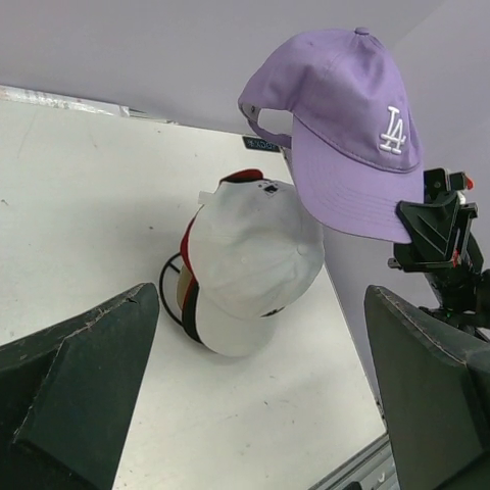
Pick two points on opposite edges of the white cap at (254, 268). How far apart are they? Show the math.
Actual size ≈ 17.3 cm
Edges: (181, 241), (307, 289)
Size in the image = √((307 − 181)² + (289 − 241)²) = 135 px
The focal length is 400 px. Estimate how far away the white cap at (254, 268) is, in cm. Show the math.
Distance = focal length × actual size / size in the image = 400 × 17.3 / 135 = 51.3 cm
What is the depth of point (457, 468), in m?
0.074
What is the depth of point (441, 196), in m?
0.463
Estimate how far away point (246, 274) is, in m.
0.475
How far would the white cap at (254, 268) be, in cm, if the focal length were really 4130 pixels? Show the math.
Distance = focal length × actual size / size in the image = 4130 × 17.3 / 135 = 529.3 cm
